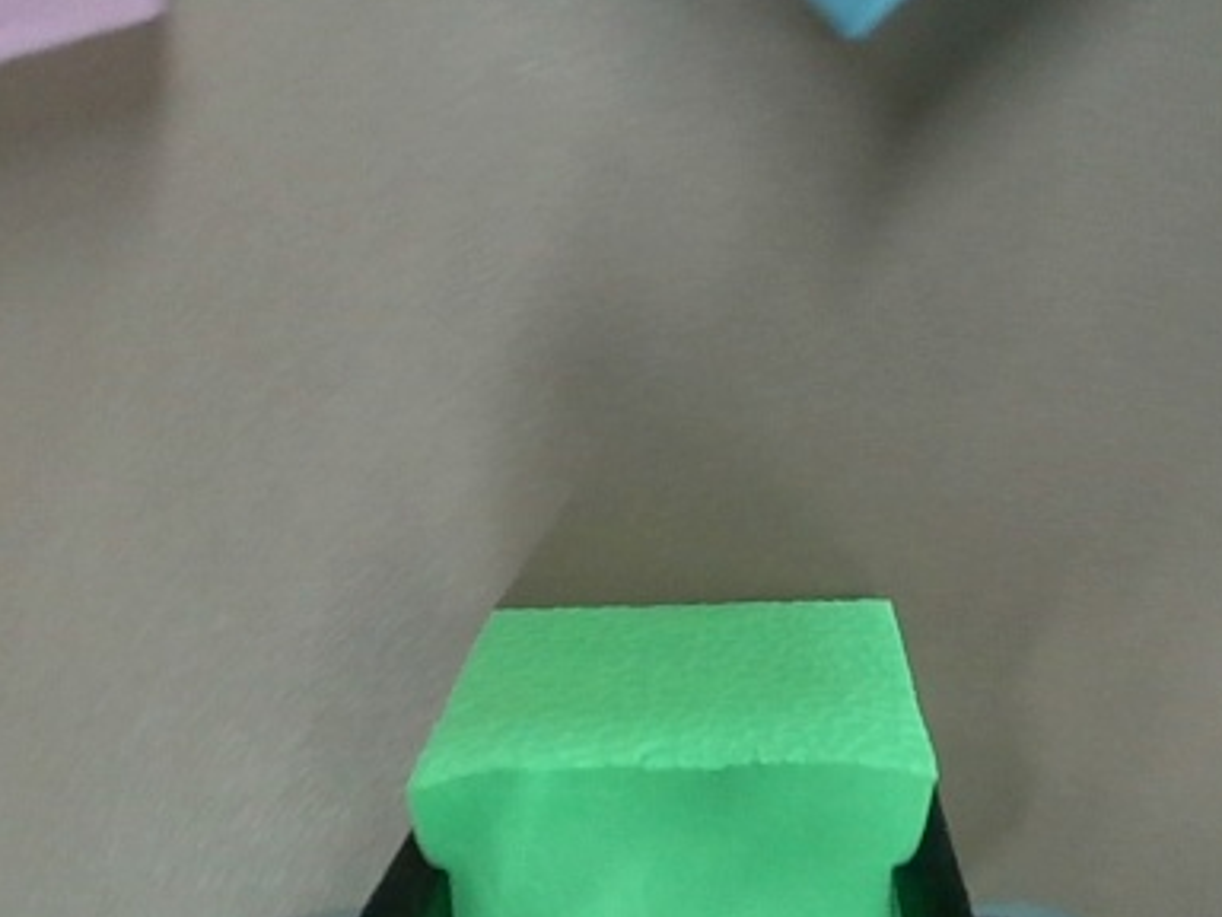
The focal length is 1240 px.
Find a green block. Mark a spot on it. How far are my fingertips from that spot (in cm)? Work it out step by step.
Where the fingertips would meet: pixel (683, 838), depth ≈ 16.4 cm
Green block: pixel (669, 800), depth ≈ 12.6 cm
Ahead = object depth - fingertip depth = 12.6 - 16.4 = -3.8 cm
Right of the fingertips ≈ 0.1 cm
Down from the fingertips ≈ -1.8 cm
Distance = sqrt(ahead^2 + right^2 + down^2) = sqrt((-3.8)^2 + 0.1^2 + (-1.8)^2) = 4.2 cm
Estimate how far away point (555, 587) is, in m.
0.19
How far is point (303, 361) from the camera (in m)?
0.18
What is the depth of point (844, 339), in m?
0.18
